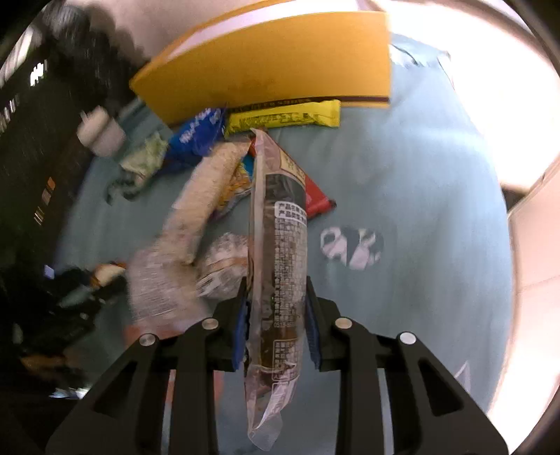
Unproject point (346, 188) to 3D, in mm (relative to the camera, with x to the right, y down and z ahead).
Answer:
(58, -34, 174)

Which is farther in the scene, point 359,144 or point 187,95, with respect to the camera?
point 187,95

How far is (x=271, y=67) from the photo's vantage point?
0.580 feet

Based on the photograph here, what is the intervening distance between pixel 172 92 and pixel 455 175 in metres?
0.337

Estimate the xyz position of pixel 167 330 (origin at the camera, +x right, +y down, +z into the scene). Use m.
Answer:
(-0.082, 0.076, 0.132)

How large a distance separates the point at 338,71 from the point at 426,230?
17.1cm

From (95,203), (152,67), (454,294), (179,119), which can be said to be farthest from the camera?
(95,203)

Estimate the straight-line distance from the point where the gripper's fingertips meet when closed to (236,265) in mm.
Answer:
32

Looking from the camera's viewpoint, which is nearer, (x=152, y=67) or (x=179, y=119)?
(x=152, y=67)

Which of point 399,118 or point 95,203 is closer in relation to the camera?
point 399,118

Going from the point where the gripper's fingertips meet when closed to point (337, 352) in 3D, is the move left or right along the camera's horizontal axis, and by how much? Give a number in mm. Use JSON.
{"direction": "right", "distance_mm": 20}

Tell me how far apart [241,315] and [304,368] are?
0.290 feet

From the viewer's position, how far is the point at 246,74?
0.617 ft

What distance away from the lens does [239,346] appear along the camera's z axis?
0.073 m

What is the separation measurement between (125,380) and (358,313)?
5.64 inches

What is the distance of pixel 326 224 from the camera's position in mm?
169

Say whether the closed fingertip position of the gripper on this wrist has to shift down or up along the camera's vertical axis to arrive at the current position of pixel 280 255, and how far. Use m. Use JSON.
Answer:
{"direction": "up", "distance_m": 0.024}

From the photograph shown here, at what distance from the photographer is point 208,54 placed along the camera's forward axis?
162 millimetres

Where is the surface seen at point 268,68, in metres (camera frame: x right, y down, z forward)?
(-0.010, -0.166, 0.178)

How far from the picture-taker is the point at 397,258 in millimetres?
142

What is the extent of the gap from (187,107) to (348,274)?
11.19 inches

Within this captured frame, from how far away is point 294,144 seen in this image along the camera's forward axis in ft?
0.681

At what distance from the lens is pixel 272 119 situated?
0.214 m

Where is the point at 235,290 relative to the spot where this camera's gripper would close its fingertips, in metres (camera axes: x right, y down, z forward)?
(-0.029, 0.004, 0.006)

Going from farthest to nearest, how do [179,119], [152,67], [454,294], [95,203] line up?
1. [95,203]
2. [179,119]
3. [152,67]
4. [454,294]

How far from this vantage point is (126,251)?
0.233 m

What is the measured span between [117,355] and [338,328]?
0.280 m
